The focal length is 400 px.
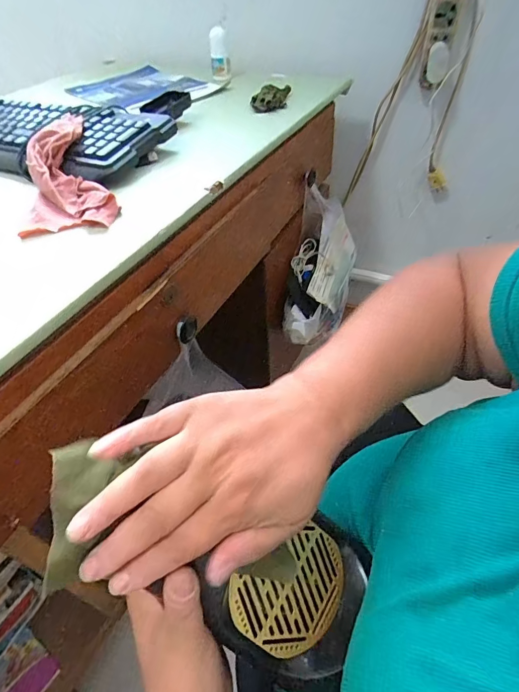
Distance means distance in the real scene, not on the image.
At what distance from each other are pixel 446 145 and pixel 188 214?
26.30 inches

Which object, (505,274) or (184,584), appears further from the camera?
(505,274)

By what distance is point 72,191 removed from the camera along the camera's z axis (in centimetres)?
46.1

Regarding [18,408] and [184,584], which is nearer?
[184,584]

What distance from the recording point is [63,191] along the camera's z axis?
1.513ft

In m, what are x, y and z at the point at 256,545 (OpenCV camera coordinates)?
(-0.002, 0.111, 0.221)

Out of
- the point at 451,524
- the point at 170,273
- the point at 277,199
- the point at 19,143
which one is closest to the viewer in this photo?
the point at 451,524

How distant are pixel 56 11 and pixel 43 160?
3.793ft

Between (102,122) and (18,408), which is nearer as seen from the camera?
(18,408)

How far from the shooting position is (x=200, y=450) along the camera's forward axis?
8.79 inches

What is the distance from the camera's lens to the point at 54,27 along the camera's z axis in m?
1.27

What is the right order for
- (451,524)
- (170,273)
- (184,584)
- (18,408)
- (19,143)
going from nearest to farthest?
(184,584), (451,524), (18,408), (170,273), (19,143)

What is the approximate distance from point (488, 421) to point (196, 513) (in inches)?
8.49

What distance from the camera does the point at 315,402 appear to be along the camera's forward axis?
0.26 metres

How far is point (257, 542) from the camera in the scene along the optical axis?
8.73 inches

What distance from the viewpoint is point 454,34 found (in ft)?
2.31

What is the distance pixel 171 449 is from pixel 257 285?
61.6cm

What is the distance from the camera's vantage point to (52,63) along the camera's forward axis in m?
1.39

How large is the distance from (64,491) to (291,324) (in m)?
0.56

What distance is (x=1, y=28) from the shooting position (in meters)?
1.31

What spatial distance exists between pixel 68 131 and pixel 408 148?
732mm

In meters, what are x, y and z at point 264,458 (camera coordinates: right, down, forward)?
(0.003, 0.064, 0.226)

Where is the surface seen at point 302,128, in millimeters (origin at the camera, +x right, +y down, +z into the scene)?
(73, -369, 672)
